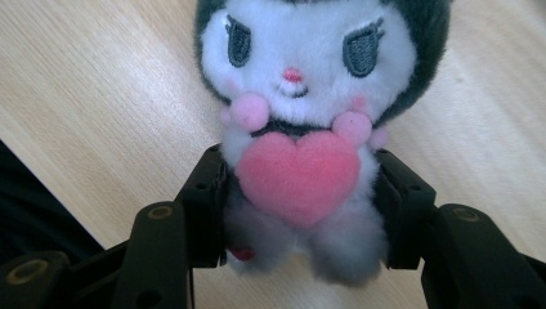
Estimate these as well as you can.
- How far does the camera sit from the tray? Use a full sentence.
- I can't see the tray here.
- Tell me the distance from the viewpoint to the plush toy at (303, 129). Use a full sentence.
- In camera coordinates, the plush toy at (303, 129) has a depth of 0.067 m.
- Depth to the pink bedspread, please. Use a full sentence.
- I'd need a view that shows the pink bedspread, and this one doesn't.
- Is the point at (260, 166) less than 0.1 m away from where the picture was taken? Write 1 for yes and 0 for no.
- 1
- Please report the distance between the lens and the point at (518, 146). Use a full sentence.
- The estimated depth of the point at (518, 146) from the camera is 0.119 m.
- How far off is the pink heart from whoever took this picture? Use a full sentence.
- The estimated depth of the pink heart from the camera is 0.060 m.
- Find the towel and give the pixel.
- I don't see any towel in this image.
